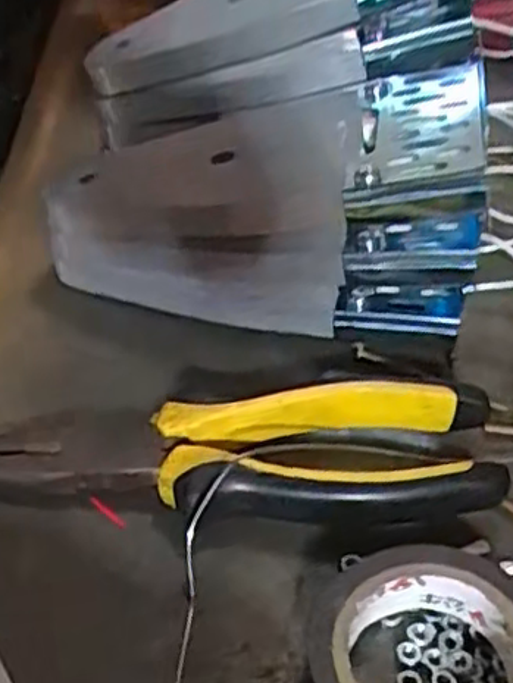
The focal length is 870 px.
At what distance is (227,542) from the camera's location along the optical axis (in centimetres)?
26.2

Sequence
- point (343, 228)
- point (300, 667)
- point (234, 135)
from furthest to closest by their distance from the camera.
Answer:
point (234, 135)
point (343, 228)
point (300, 667)

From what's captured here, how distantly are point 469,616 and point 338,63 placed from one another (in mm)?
227

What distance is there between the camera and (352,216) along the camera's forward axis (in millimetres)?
290

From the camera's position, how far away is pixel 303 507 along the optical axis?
0.849 feet

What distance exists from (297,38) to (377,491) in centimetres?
19.3

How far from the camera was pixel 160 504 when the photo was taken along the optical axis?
26.6cm

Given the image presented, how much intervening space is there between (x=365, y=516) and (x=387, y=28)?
0.200 meters

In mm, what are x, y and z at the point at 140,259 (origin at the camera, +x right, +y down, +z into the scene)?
(-42, -29, 320)

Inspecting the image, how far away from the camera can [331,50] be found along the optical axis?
14.18 inches

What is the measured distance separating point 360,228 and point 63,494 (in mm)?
129

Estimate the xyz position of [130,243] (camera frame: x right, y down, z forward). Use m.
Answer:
(-0.045, -0.034, 0.316)

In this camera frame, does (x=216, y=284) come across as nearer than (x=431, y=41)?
Yes

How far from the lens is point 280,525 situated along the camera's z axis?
0.858 feet

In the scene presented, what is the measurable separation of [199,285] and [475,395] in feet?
0.346

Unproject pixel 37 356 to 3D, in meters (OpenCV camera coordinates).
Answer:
(-0.079, 0.006, 0.316)

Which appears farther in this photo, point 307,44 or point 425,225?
point 307,44

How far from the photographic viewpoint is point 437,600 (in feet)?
0.774

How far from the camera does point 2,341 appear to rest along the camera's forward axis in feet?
1.051

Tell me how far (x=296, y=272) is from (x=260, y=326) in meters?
0.029

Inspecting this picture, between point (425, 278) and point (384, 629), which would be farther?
point (425, 278)

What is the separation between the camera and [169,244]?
1.004 ft

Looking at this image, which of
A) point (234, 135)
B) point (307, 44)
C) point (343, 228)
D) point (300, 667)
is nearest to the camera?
point (300, 667)
